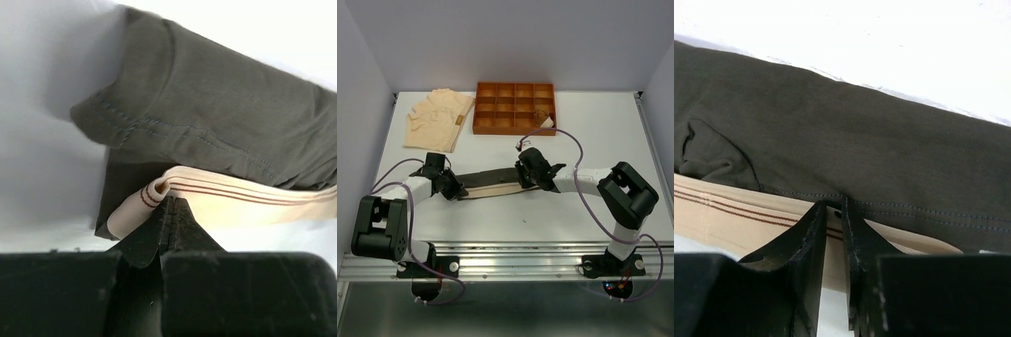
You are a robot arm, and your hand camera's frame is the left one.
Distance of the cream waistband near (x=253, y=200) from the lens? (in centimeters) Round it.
approximately 19 centimeters
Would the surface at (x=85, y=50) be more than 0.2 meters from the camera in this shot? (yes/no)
no
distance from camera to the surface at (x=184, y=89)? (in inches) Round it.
approximately 4 inches
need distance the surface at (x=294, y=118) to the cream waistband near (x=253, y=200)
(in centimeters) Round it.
approximately 7 centimeters
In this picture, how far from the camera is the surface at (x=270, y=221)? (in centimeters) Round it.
approximately 23 centimeters
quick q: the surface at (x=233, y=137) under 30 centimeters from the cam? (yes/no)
yes
